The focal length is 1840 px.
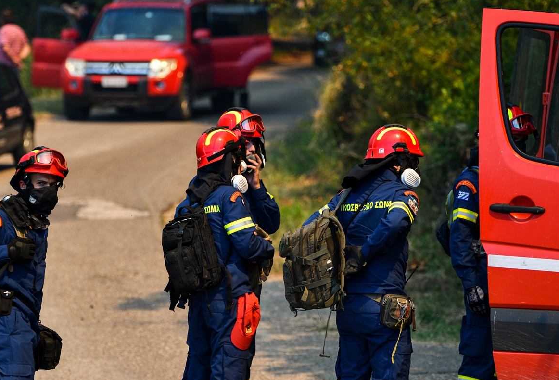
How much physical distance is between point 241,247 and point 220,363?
0.64 m

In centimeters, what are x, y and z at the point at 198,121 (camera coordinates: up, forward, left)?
(135, 3623, 158)

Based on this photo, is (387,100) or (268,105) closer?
(387,100)

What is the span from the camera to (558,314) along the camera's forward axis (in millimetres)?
8485

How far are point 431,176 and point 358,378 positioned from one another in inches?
422

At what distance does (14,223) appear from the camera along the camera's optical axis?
9.16 metres

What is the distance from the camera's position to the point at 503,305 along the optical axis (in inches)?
340

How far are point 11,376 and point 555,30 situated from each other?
10.1ft

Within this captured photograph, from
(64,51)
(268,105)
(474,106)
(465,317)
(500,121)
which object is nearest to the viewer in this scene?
(500,121)

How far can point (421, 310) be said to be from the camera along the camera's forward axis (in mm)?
16612

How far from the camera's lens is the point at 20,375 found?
892 centimetres

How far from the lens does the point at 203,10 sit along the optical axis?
36108 millimetres

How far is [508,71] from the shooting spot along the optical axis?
17.7m

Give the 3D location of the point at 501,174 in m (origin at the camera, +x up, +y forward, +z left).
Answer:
(0.07, 8.54, -1.03)

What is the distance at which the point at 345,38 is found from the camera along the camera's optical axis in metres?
25.2

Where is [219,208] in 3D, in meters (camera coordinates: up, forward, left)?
(-0.10, 10.06, 0.33)

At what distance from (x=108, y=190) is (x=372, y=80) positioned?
4.24 m

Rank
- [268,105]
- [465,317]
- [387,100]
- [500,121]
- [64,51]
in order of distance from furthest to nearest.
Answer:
[268,105]
[64,51]
[387,100]
[465,317]
[500,121]

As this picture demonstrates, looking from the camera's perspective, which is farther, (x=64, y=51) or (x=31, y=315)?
(x=64, y=51)

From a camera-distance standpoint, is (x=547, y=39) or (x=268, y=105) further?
(x=268, y=105)

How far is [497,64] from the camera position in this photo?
867 cm

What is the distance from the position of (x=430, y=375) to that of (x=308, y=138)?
55.8 ft

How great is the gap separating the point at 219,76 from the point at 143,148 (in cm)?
540
